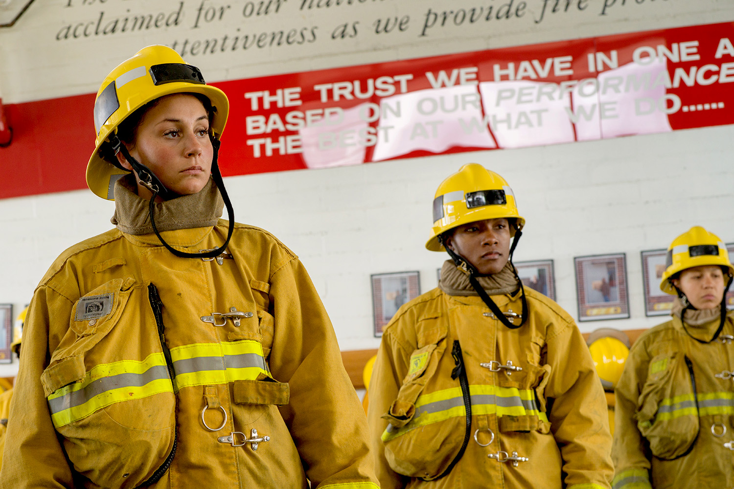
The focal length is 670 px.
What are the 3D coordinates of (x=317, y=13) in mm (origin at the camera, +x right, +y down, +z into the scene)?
(-400, -1864, 5422)

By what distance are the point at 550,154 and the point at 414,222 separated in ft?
3.73

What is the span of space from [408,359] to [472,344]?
1.11 ft

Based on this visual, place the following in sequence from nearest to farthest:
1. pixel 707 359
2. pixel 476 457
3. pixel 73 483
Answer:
pixel 73 483 → pixel 476 457 → pixel 707 359

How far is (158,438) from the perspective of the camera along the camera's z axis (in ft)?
4.89

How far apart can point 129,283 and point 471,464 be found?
5.17 ft

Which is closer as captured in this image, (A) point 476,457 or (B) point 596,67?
(A) point 476,457

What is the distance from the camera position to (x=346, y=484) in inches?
64.4

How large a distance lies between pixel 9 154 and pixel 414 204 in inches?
132

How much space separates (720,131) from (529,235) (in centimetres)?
155

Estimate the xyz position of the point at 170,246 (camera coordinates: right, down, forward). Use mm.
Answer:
(-498, 4, 1699)

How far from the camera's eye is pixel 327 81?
5258 millimetres

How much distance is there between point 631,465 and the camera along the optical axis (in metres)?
4.09

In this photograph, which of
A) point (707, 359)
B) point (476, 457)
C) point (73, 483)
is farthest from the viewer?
point (707, 359)

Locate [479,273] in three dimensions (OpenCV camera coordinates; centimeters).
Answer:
(50, 13, 299)

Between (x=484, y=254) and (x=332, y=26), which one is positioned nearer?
(x=484, y=254)

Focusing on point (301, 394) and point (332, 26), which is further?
point (332, 26)

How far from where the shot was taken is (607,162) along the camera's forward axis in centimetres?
500

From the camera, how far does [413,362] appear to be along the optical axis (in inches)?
114

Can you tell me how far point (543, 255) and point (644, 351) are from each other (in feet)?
3.46

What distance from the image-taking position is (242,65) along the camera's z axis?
545 centimetres

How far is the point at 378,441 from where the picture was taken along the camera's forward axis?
2.89 meters

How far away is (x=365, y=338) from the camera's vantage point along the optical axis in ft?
17.0
